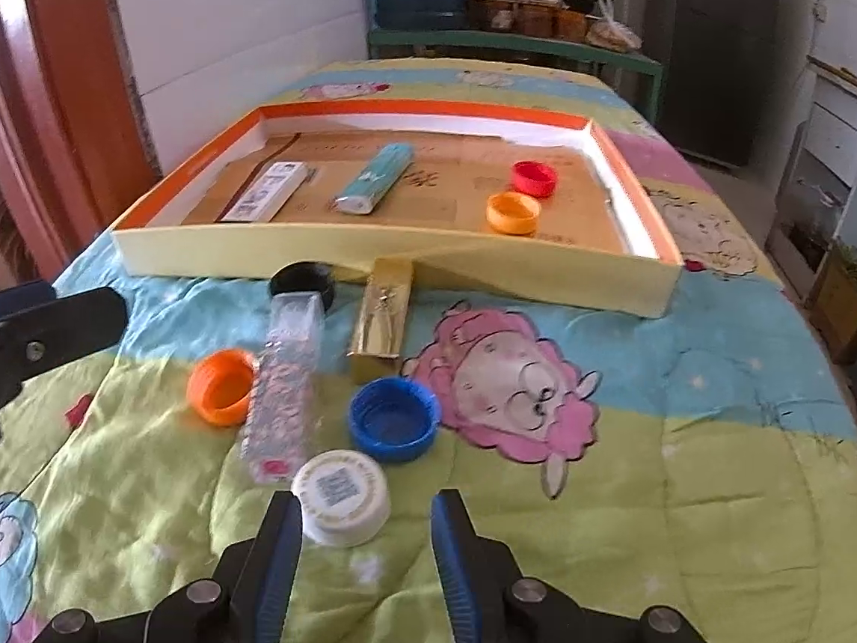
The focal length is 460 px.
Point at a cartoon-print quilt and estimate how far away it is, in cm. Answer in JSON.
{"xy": [680, 461], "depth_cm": 14.5}
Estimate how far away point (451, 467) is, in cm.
15.4
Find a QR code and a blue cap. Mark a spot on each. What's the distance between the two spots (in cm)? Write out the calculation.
QR code: pixel (335, 484), depth ≈ 13.9 cm
Blue cap: pixel (393, 414), depth ≈ 16.5 cm
Gap in the image plane ≈ 2.8 cm
Depth gap = 16.5 − 13.9 = 2.6 cm
Distance = √(gap in the image plane² + depth gap²) = √(2.8² + 2.6²) = 3.8 cm
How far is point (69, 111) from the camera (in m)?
0.259
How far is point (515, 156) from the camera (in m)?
0.316
